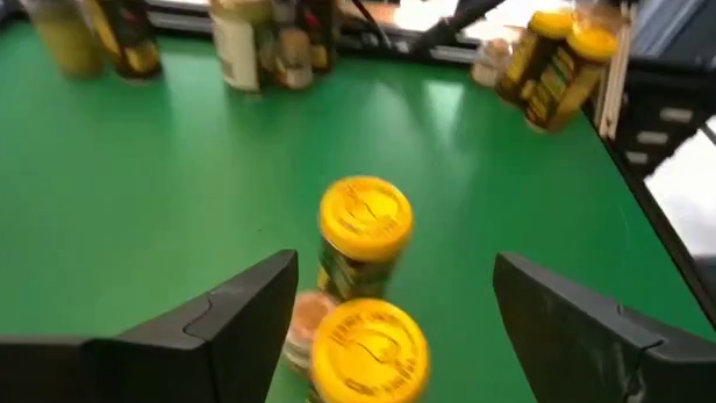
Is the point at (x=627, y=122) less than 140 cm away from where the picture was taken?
yep
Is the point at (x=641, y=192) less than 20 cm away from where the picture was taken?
nope
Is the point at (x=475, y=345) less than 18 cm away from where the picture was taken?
nope
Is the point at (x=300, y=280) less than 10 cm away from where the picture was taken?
nope
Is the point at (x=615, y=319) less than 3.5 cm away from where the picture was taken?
nope
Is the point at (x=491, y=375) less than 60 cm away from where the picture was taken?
yep
